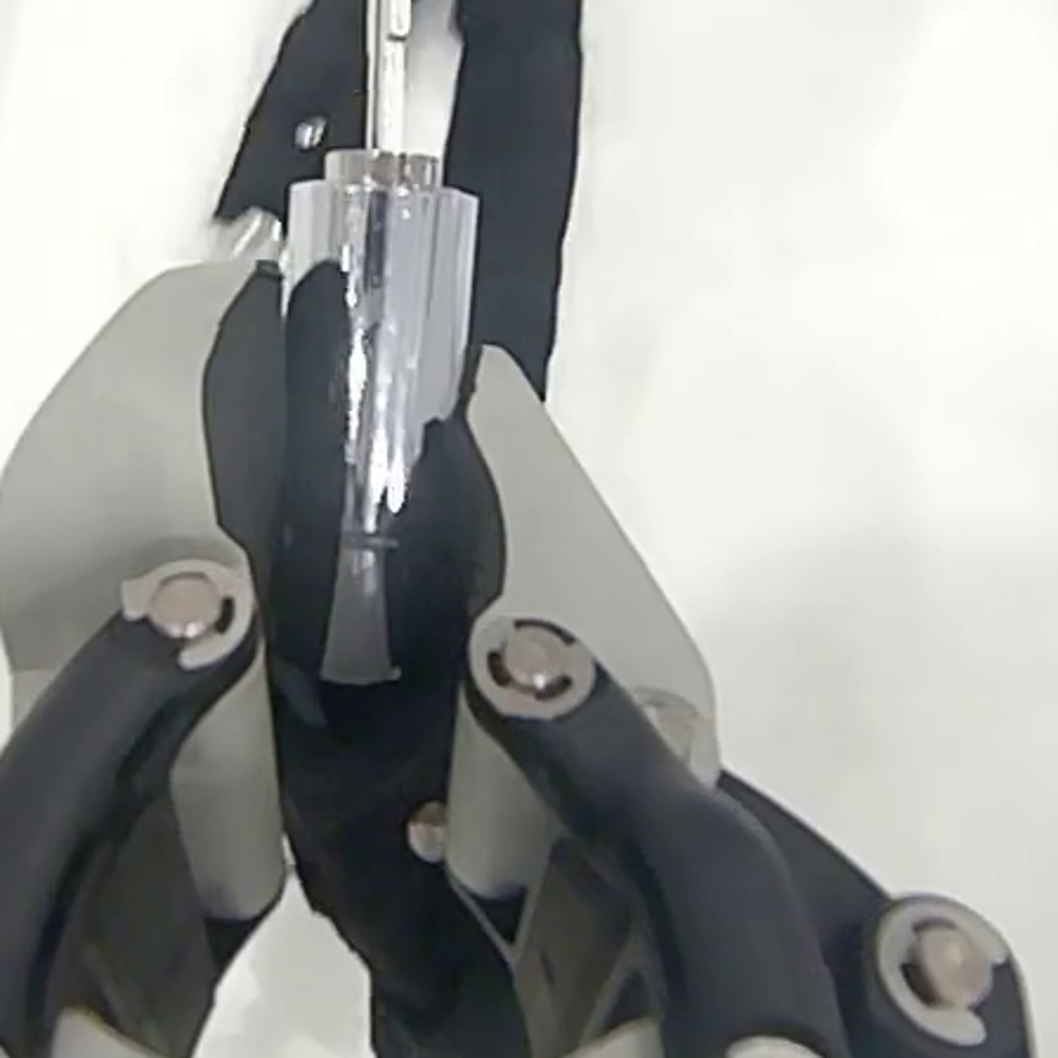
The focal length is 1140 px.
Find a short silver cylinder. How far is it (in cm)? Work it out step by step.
Pixel: (383, 220)
Endpoints: (349, 682), (386, 154)
Apparent size = √((386 − 349)² + (682 − 154)²) = 529 px
Real size ≈ 5.2 cm
Depth = focal length × real size ÷ apparent size = 1140 × 5.2 ÷ 529 = 11.2 cm
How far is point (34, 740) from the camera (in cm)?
7.7
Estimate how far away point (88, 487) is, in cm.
9.5
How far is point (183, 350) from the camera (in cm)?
10.5
